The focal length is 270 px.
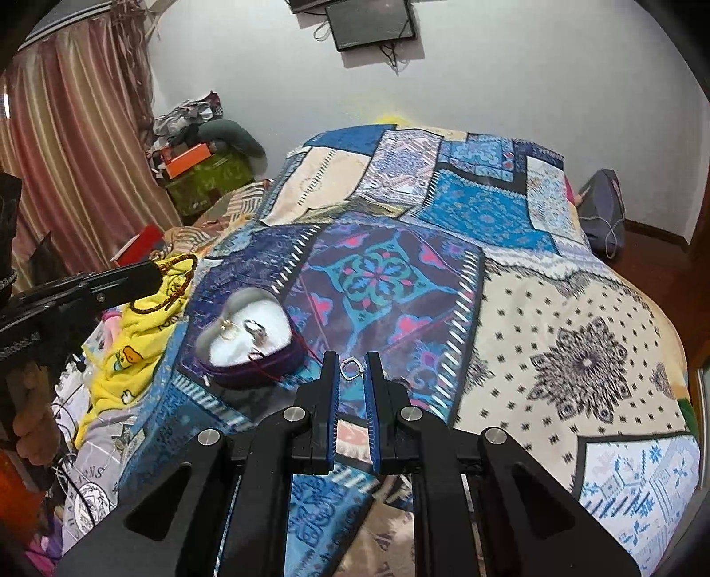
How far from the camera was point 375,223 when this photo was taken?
0.348 metres

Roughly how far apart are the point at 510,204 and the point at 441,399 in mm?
491

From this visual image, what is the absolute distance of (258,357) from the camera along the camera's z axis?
0.699ft

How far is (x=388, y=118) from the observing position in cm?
122.0

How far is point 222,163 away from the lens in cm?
146.1

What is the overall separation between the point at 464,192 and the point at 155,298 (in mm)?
712

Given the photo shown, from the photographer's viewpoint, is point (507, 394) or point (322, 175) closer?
point (507, 394)

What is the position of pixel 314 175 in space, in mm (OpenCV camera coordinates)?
(-78, -293, 632)

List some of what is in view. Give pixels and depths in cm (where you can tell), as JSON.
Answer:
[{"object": "bedspread", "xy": [555, 311], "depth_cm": 20.4}, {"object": "heart box", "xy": [249, 342], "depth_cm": 23.6}, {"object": "silver ring", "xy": [352, 369]}]

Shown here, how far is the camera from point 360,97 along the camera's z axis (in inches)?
46.24

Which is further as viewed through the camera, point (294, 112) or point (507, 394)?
point (294, 112)

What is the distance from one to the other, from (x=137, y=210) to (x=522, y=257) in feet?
6.781

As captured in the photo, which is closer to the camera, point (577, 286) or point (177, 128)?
point (577, 286)

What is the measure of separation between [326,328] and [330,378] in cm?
16.6

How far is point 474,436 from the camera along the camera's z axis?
2.72 inches

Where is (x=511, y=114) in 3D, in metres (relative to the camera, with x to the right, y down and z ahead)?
(0.804, -0.871, 0.937)

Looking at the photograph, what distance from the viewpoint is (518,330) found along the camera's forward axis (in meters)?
0.210

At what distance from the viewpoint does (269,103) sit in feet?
4.376
